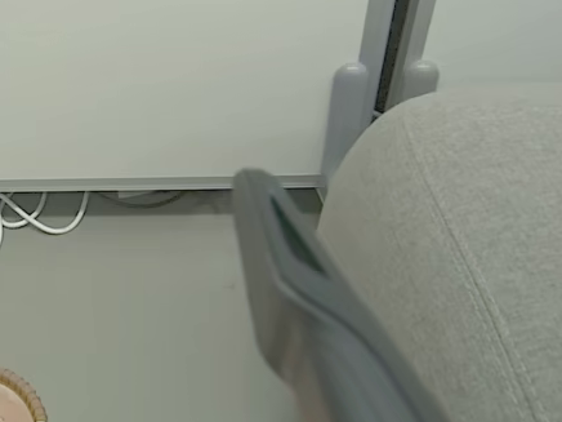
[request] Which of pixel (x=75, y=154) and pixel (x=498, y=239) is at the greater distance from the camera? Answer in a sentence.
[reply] Of the two, pixel (x=75, y=154) and pixel (x=498, y=239), the farther is pixel (x=75, y=154).
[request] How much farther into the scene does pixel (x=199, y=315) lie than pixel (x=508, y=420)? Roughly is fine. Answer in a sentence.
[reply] The distance from the camera to pixel (x=199, y=315) minus the distance to pixel (x=508, y=420) comes out to 0.45 m.
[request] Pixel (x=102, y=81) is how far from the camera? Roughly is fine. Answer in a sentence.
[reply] The distance between the camera and pixel (x=102, y=81) comes out to 0.72 m.
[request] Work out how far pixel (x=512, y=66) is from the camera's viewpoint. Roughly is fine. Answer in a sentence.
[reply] The image puts pixel (x=512, y=66) at a depth of 0.81 m.
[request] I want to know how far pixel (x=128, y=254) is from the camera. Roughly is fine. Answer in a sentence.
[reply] The depth of pixel (x=128, y=254) is 0.82 m.
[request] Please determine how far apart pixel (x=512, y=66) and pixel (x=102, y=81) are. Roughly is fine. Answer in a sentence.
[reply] The distance separating pixel (x=512, y=66) and pixel (x=102, y=81) is roughly 0.48 m.
